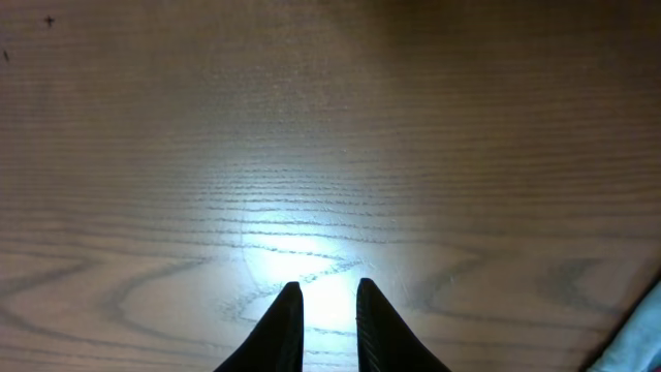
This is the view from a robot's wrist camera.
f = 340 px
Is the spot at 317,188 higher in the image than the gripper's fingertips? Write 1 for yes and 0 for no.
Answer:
1
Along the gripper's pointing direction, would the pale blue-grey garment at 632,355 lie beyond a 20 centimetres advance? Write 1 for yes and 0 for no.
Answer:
0
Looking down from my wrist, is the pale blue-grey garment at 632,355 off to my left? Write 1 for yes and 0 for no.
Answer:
0
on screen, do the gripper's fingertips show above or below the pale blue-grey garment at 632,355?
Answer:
above
